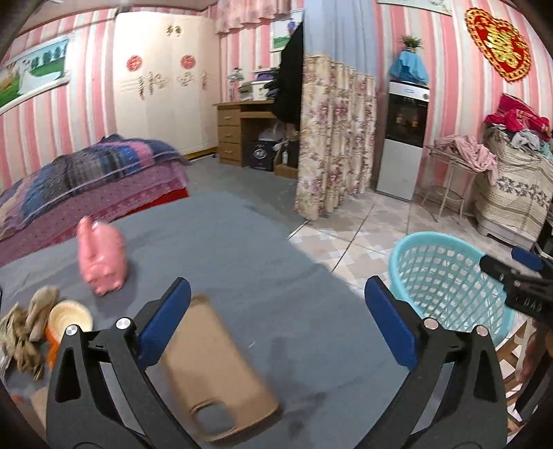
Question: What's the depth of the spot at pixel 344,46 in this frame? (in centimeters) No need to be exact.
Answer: 84 cm

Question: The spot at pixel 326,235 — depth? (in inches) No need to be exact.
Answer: 47 in

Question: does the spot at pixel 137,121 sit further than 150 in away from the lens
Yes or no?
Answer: no

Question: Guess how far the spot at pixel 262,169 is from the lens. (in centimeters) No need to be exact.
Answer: 221 cm

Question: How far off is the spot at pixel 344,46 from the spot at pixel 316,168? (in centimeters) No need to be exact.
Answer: 74 cm

